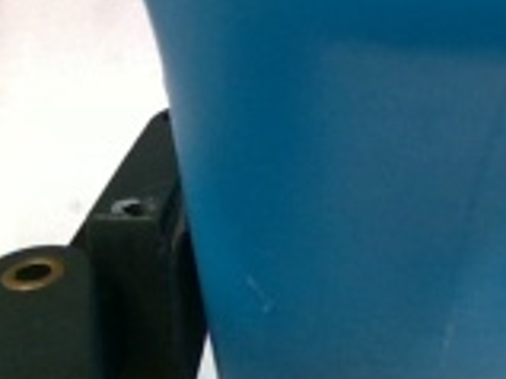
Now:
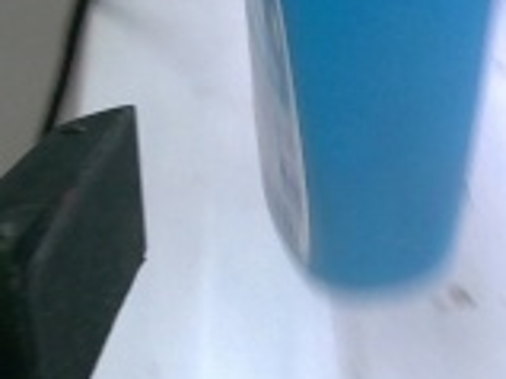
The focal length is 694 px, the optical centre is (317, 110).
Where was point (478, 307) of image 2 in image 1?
hidden
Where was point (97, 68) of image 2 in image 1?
out of view
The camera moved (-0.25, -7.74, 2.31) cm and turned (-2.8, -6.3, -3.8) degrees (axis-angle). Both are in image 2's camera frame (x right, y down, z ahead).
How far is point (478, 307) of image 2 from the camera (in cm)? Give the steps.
Match in image 1: hidden, so can't triangulate
Depth by eye ~ 27.8 cm
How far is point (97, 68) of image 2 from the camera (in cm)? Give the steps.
Match in image 1: out of view, so can't triangulate
Depth by eye ~ 36.7 cm
